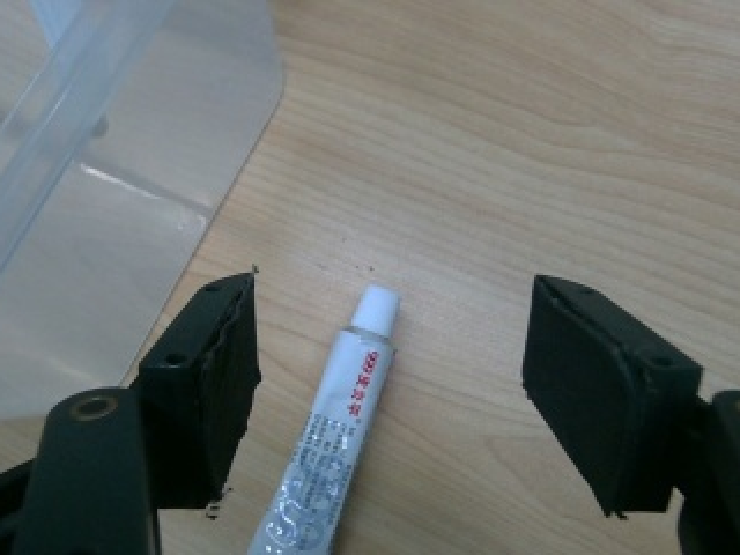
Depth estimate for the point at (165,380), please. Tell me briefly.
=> The point at (165,380) sits 7 centimetres from the camera.
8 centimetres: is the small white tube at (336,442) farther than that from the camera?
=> yes
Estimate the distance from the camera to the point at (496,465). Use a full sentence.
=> The point at (496,465) appears at a camera distance of 18 centimetres.
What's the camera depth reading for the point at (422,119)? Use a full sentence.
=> From the viewpoint of this photo, the point at (422,119) is 21 centimetres away.
